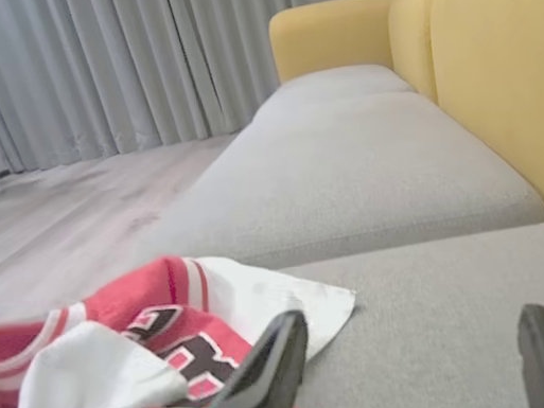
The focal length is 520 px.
Distance of the point at 287,33 from the lens? [m] Roughly is fine. Answer: 2.9 m
Tell me how far it is between the point at 36,36 and the point at 493,395. [m] Roughly is fine. Answer: 4.1 m
Which object lies further away from the lens, the point at 329,70 or the point at 478,256? Answer: the point at 329,70
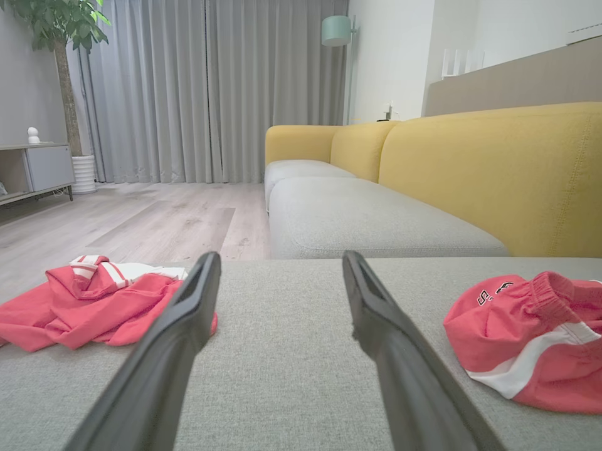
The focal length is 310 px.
Distance of the point at 551,250 from the lens? [m] Roughly is fine. Answer: 0.7 m
Tell me how far it is between the point at 551,250 and the point at 94,294. [m] Roughly is fine. Answer: 0.9 m
Which object lies further away from the lens, the point at 518,78 or the point at 174,129? Answer: the point at 174,129
